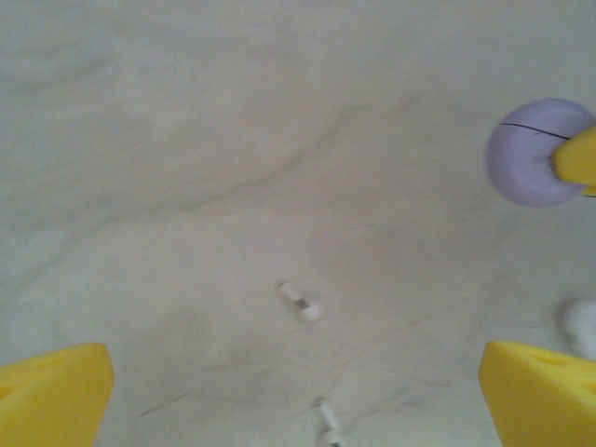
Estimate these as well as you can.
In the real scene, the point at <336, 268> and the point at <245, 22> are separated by 21.3 centimetres, point to point.
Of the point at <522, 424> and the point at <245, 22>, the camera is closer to the point at <522, 424>.
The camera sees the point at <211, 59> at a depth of 28.2 centimetres.
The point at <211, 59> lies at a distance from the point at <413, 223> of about 20.5 centimetres.
